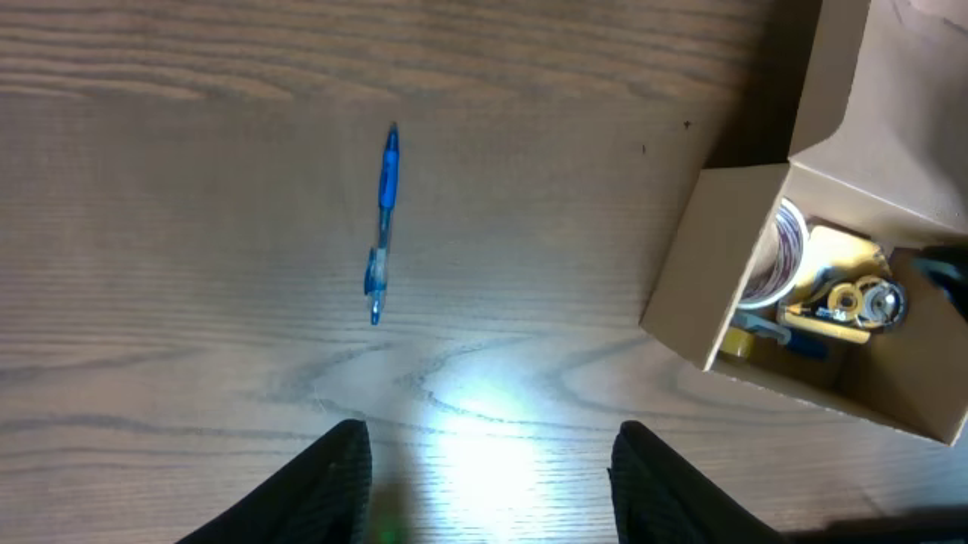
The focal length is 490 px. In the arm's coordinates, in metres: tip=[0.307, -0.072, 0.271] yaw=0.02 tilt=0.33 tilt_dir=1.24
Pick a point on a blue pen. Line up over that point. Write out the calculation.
Blue pen: at (374, 281)
Where the gripper would land: (442, 260)
Error right in the picture ≈ -0.051 m
Error up in the picture ≈ -0.016 m
Picture right, in the arm's axes = (cos(yaw), sin(yaw)) = (cos(0.02), sin(0.02)) = (1.000, 0.020)
Picture up, in the arm's axes = (-sin(yaw), cos(yaw)) = (-0.020, 1.000)
Move = error right × picture right + error up × picture up = -0.051 × (1.000, 0.020) + (-0.016) × (-0.020, 1.000) = (-0.051, -0.017) m
New position = tip + move = (0.307, -0.072) + (-0.051, -0.017) = (0.256, -0.089) m
Length of the move = √((-0.051)² + (-0.017)²) = 0.054 m
Lined up before the move (within 0.02 m)? 0.054 ≥ 0.02, so no
